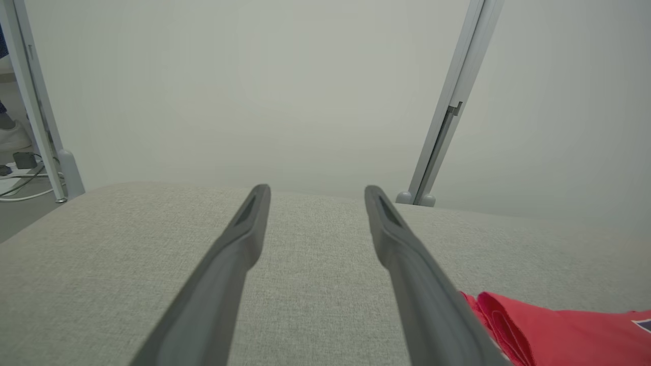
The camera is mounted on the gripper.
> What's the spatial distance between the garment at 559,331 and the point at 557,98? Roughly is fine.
0.64 m
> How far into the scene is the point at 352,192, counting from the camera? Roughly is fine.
0.72 m
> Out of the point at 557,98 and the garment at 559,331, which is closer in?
The garment at 559,331
